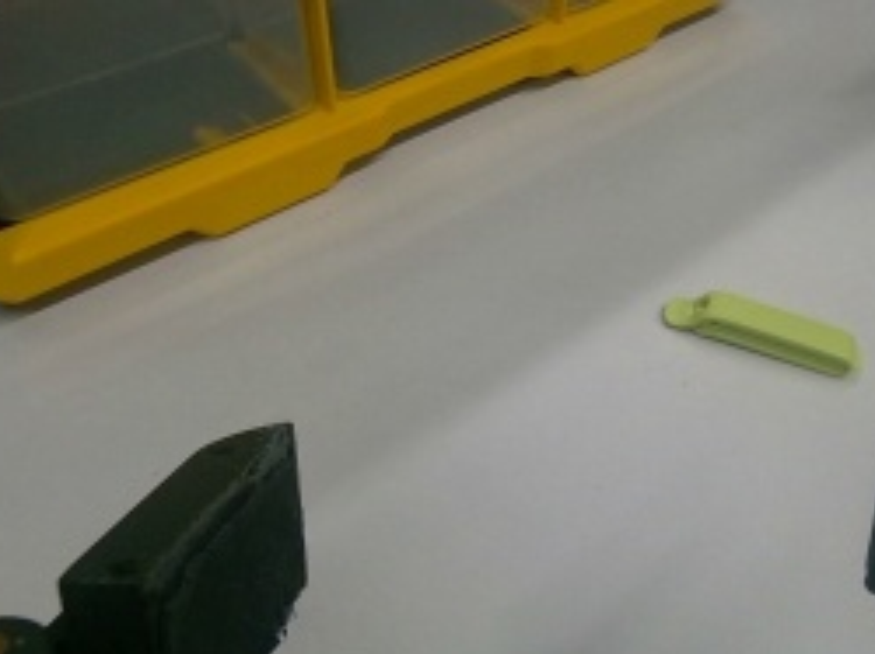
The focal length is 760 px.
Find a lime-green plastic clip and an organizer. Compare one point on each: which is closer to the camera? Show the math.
Lime-green plastic clip: pixel (729, 320), depth ~ 25.7 cm
Organizer: pixel (71, 131), depth ~ 23.3 cm
Comparison: 23.3 < 25.7
Closer: organizer
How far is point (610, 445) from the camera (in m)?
0.238
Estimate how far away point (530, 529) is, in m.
0.219
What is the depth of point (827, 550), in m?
0.222
